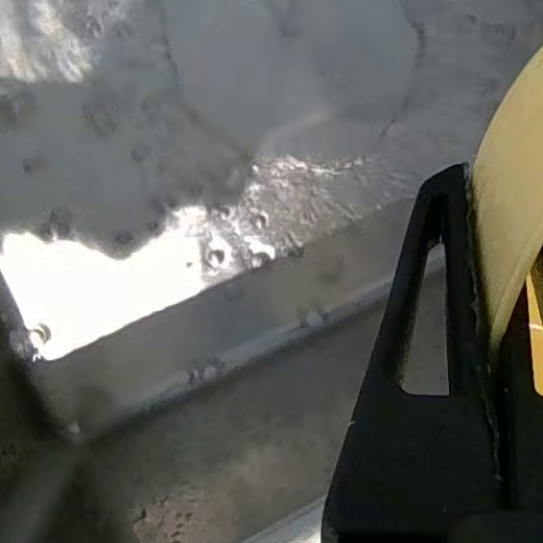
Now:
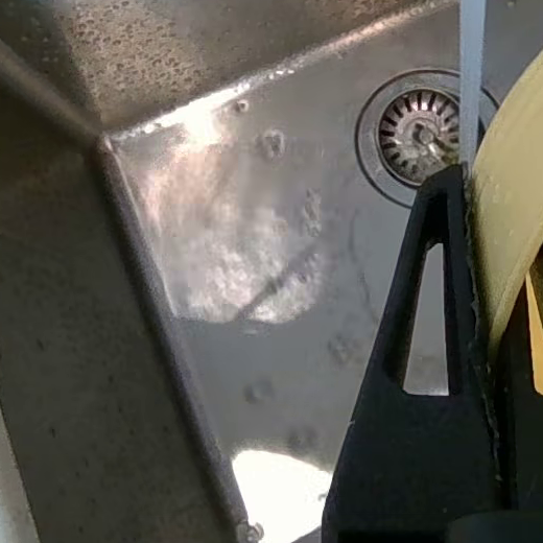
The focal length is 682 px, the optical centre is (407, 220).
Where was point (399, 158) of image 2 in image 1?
out of view
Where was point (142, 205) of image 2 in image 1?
out of view
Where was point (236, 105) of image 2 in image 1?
out of view
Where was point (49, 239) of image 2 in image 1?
out of view
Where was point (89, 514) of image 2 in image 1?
out of view
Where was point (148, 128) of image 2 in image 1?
out of view
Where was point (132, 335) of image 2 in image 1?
out of view
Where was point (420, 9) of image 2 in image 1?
out of view
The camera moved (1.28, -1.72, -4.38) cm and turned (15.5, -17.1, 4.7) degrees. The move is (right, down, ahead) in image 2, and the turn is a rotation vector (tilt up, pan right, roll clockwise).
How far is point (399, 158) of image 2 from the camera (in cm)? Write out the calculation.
In image 1: out of view, so can't triangulate
Estimated depth ≈ 50.6 cm
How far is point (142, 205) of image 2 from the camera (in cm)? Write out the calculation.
In image 1: out of view, so can't triangulate
Estimated depth ≈ 49.8 cm
